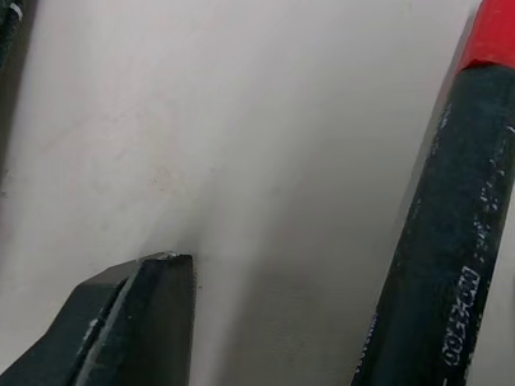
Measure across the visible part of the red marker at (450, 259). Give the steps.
True span ≈ 1.8 cm
Edges: (396, 246), (494, 270)
Apparent span = √((494 - 396)² + (270 - 246)²) = 101 px
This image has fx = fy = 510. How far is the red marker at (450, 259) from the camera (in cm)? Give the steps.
Depth = focal length × true span / apparent span = 510 × 1.8 / 101 = 9.1 cm
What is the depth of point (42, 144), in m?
0.109
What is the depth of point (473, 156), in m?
0.096
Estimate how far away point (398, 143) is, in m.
0.111
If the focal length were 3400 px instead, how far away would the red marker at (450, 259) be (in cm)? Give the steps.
Depth = focal length × true span / apparent span = 3400 × 1.8 / 101 = 60.6 cm
